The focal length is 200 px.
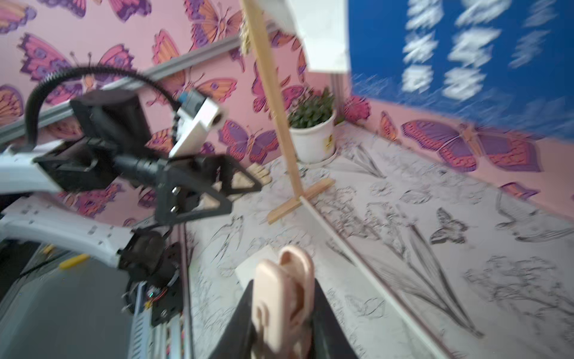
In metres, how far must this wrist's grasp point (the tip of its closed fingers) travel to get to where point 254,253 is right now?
0.44

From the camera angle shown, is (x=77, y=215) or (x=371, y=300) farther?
(x=77, y=215)

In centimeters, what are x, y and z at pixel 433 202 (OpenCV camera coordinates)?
(35.5, 5.8, 47.1)

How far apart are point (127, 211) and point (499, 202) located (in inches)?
41.81

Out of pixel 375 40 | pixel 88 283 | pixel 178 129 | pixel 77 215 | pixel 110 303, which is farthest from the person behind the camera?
pixel 88 283

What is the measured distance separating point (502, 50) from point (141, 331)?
25.94 inches

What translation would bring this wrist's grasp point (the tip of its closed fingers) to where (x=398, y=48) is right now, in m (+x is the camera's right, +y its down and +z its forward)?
(0.085, -0.138, 0.053)

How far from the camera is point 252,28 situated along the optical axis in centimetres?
31.2

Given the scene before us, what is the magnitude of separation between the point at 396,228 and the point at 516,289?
0.18m

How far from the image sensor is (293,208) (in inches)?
22.50

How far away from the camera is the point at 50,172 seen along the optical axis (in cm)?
26.8

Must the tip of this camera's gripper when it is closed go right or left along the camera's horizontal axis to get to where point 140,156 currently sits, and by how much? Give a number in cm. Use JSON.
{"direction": "left", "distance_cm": 18.9}

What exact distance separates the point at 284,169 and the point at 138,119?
0.51 m

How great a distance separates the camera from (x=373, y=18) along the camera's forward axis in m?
0.15

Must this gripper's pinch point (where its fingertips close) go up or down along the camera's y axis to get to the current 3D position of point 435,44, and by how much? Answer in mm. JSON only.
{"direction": "up", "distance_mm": 129}

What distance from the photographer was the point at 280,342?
6.5 cm

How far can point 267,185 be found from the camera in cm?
68.8

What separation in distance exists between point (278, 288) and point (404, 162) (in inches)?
25.02

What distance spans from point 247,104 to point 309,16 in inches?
20.94

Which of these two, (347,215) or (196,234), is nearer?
(347,215)

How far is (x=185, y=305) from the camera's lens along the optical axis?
1.496 ft

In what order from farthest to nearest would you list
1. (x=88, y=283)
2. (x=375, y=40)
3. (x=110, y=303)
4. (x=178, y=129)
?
1. (x=88, y=283)
2. (x=110, y=303)
3. (x=178, y=129)
4. (x=375, y=40)

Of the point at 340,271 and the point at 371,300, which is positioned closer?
the point at 371,300

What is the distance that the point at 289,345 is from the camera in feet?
0.22

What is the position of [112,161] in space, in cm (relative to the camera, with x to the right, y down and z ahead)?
(-22.9, -1.9, 27.3)

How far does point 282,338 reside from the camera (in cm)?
6.5

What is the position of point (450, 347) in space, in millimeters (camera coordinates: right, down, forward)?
(249, 236, 298)
